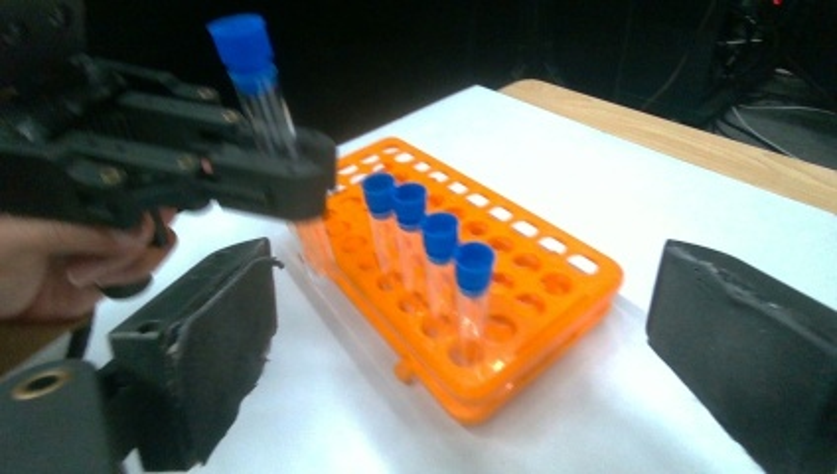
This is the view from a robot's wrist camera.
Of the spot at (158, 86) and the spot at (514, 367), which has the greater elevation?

The spot at (158, 86).

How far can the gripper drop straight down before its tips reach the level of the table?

About 15.4cm.

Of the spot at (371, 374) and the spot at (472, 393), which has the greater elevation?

The spot at (472, 393).

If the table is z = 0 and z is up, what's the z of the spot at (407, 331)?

About 4.8cm.

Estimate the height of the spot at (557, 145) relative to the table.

About 0.0cm.

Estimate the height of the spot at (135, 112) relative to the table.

About 17.6cm.

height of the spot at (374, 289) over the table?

About 4.9cm.

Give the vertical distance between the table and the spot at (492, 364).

About 4.8cm.

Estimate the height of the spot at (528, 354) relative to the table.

About 4.5cm.

